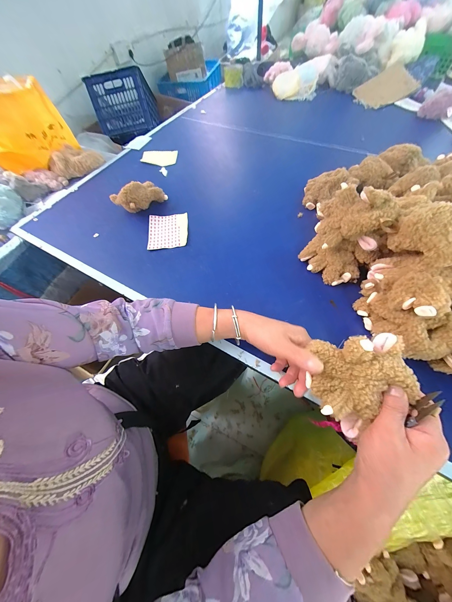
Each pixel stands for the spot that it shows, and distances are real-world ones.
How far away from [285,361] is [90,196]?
69.0 cm

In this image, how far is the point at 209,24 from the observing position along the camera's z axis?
1.756 meters

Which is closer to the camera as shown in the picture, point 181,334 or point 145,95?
point 181,334

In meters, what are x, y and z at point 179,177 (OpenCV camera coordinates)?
(-0.148, -0.391, 0.645)

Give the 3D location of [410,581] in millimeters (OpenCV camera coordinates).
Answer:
(392, 595, 433)

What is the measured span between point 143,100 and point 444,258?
63.57 inches

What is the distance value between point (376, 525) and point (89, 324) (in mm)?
388

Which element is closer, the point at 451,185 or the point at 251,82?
the point at 451,185

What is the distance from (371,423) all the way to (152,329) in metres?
0.317

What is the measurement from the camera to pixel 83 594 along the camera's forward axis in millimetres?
175

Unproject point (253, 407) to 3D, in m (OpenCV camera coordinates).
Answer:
(0.107, 0.416, 0.799)

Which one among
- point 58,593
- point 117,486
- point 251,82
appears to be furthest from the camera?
point 251,82

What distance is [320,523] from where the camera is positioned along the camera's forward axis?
221 mm

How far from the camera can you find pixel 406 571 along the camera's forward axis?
0.444 metres

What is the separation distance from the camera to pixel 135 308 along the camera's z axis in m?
0.344

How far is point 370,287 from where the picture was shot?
35.1cm

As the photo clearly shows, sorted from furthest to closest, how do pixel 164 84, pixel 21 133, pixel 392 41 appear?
1. pixel 164 84
2. pixel 392 41
3. pixel 21 133

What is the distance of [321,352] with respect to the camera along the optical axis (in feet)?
0.856

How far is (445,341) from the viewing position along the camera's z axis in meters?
0.287

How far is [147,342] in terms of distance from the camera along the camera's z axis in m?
0.337

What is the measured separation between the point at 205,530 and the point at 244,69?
157.2 centimetres

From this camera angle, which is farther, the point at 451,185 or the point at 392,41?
the point at 392,41

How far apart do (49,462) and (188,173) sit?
28.64 inches
